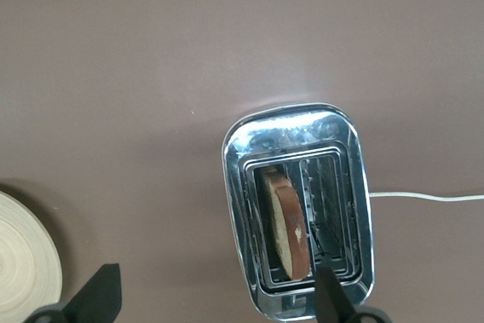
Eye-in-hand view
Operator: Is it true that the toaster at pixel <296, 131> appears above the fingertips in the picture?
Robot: Yes.
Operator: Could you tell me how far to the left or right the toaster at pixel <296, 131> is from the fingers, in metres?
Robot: Estimate: 0.069 m right.
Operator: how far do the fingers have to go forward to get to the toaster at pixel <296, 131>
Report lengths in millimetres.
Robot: Close to 194 mm.
